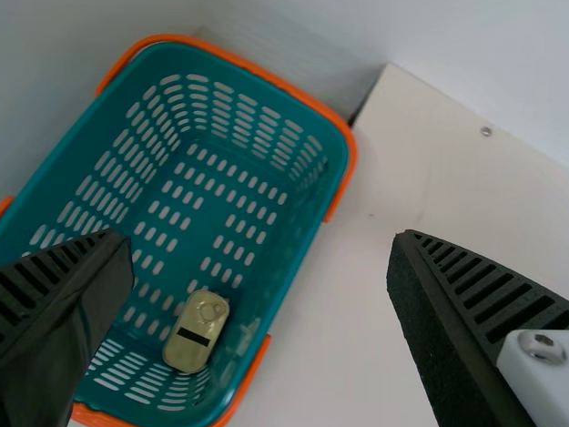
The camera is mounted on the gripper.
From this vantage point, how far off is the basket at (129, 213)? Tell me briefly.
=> 50.7 cm.
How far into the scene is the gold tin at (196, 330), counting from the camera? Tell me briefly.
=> Depth: 46.0 cm.
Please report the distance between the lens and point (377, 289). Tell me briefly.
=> 41.8 cm.
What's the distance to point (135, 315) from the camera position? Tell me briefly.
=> About 49.5 cm from the camera.
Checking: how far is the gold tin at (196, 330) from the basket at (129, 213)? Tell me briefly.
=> Looks like 19.2 cm.
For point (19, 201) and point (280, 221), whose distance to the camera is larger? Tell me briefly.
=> Point (280, 221), it's more distant.
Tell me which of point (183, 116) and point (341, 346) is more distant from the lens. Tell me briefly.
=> Point (183, 116) is the more distant one.
